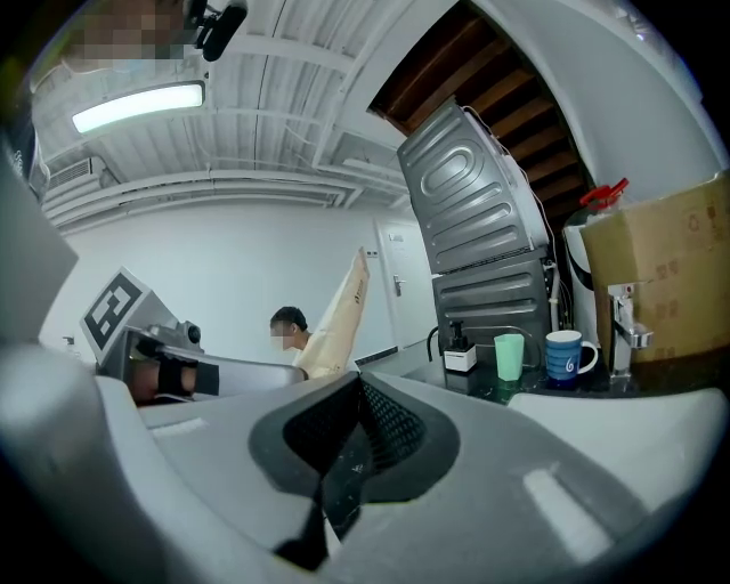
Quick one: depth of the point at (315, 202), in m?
I'd estimate 2.08 m.
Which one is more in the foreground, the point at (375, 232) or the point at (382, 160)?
The point at (382, 160), it seems.
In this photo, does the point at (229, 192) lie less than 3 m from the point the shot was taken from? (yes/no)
Yes.
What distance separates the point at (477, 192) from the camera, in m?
It's roughly 0.58 m from the lens.
